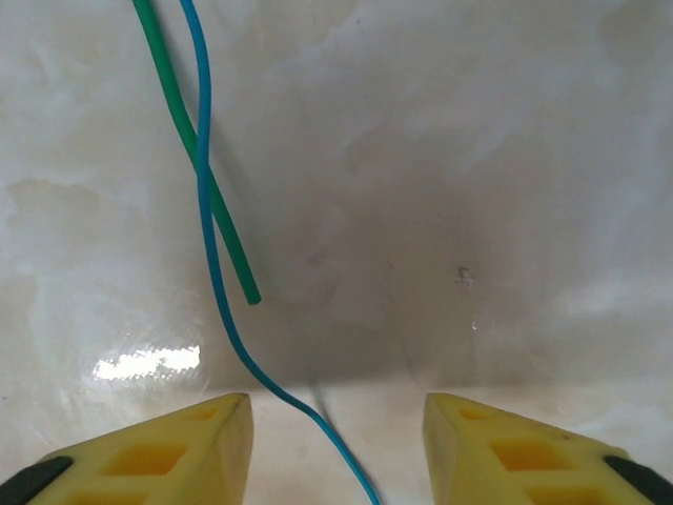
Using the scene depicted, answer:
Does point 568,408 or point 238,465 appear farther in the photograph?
point 568,408

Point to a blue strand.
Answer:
[226,326]

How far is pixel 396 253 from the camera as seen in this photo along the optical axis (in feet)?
0.30

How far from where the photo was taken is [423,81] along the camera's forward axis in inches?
3.19

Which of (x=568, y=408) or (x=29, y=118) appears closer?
(x=29, y=118)

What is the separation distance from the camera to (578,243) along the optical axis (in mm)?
91

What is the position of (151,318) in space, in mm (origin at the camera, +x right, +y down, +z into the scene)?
(-43, 14, 96)

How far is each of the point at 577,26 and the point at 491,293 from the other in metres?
0.06

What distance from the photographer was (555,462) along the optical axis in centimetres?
6.6

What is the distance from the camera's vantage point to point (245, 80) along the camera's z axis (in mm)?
81

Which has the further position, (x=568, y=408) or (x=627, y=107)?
(x=568, y=408)

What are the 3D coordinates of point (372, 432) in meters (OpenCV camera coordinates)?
(0.009, 0.045, 0.106)

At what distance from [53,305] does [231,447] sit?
55mm

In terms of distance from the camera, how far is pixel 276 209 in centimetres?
8.9

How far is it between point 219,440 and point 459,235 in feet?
0.20

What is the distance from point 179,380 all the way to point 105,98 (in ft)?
0.21

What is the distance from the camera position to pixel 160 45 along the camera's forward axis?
3.08 inches

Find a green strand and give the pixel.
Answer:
(237, 268)

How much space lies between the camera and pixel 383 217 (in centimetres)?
8.9
